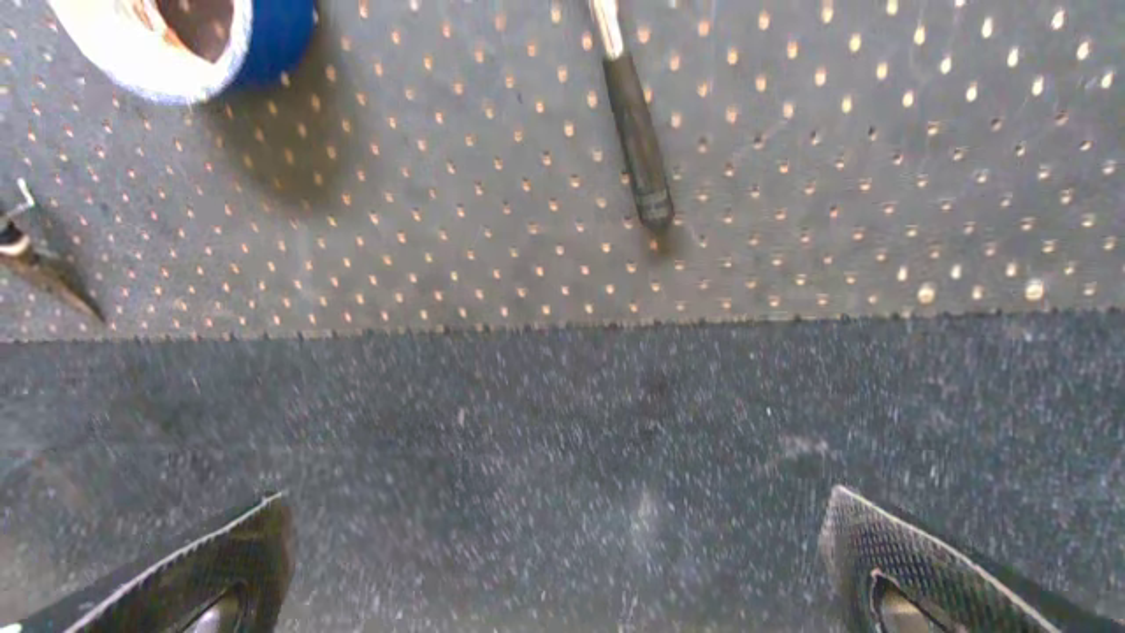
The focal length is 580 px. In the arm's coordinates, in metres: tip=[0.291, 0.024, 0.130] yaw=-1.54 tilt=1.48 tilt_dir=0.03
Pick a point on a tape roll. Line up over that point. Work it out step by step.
Tape roll: pixel (181, 50)
Spot straight below the gripper: below the image
Offset right in the image ≈ -0.207 m
Offset up in the image ≈ 0.243 m
Image right, in the arm's axes = (cos(yaw), sin(yaw)) = (cos(-1.54), sin(-1.54)) = (0.031, -1.000)
Image up, in the arm's axes = (-sin(yaw), cos(yaw)) = (1.000, 0.031)
Move = offset right × image right + offset up × image up = -0.207 × (0.031, -1.000) + 0.243 × (1.000, 0.031) = (0.237, 0.215) m
New position = tip + move = (0.291, 0.024) + (0.237, 0.215) = (0.528, 0.239) m
Distance to move = √(0.237² + 0.215²) = 0.320 m
Lined up to begin with (within 0.02 m)? 0.320 ≥ 0.02, so no
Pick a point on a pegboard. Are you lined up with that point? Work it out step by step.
Pegboard: pixel (392, 194)
Spot straight below the gripper: below the image
Offset right in the image ≈ -0.119 m
Offset up in the image ≈ 0.238 m
Image right, in the arm's axes = (cos(yaw), sin(yaw)) = (cos(-1.54), sin(-1.54)) = (0.031, -1.000)
Image up, in the arm's axes = (-sin(yaw), cos(yaw)) = (1.000, 0.031)
Move = offset right × image right + offset up × image up = -0.119 × (0.031, -1.000) + 0.238 × (1.000, 0.031) = (0.234, 0.126) m
New position = tip + move = (0.291, 0.024) + (0.234, 0.126) = (0.525, 0.150) m
Distance to move = √(0.234² + 0.126²) = 0.266 m
Lined up (within 0.02 m)? 0.266 ≥ 0.02, so no
